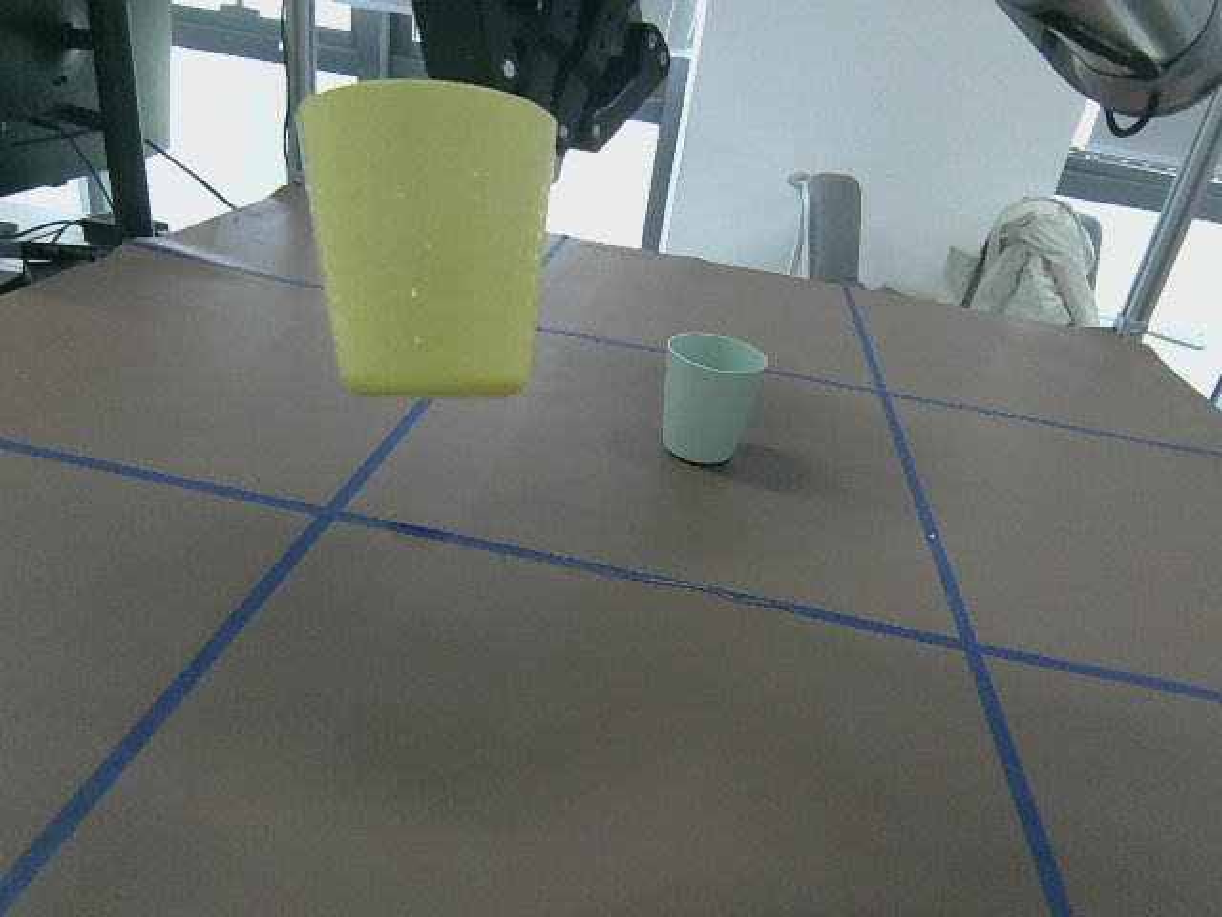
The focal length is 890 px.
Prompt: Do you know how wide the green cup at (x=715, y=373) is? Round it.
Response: 3in

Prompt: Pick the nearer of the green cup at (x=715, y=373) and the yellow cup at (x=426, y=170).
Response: the yellow cup

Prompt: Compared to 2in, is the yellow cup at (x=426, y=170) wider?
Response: yes

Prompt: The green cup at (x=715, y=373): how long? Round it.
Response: 4in

